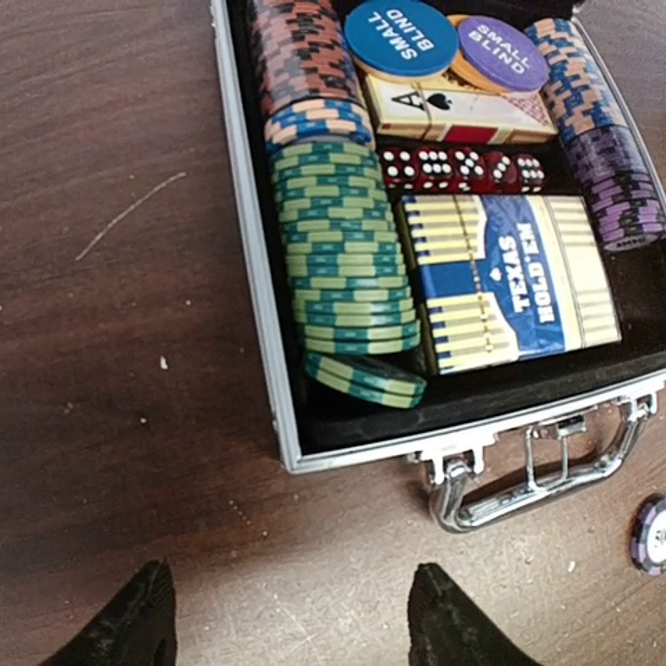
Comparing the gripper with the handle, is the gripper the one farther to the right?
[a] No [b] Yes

[a] No

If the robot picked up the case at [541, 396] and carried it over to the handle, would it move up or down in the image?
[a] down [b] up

[a] down

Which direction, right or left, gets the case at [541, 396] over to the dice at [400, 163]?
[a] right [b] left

[b] left

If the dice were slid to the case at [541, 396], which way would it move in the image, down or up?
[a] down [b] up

[a] down

